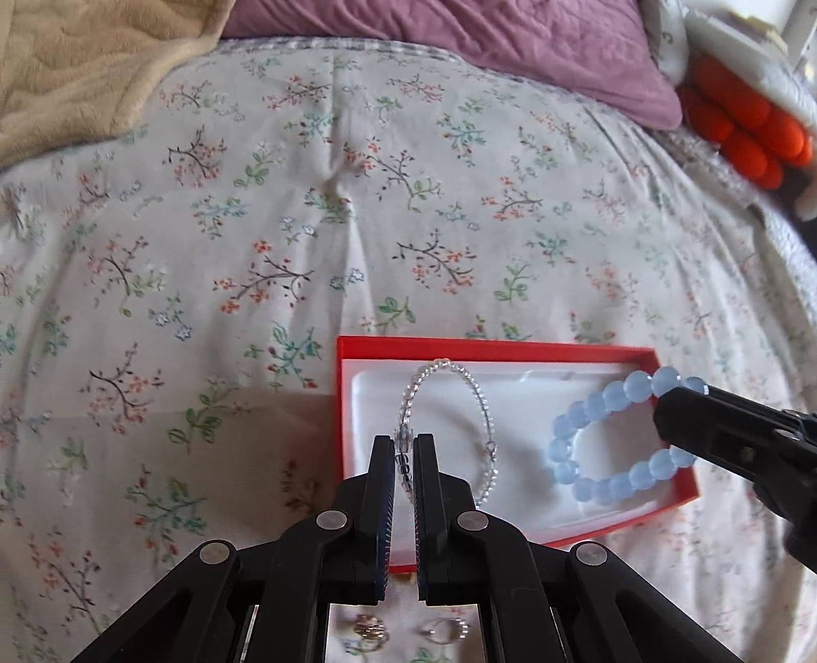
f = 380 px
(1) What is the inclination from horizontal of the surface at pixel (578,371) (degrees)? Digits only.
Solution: 28
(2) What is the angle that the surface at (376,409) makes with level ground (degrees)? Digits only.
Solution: 8
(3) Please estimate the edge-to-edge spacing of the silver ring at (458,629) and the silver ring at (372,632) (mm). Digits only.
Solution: 18
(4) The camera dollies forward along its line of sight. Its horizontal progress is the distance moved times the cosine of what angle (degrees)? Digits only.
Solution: 57
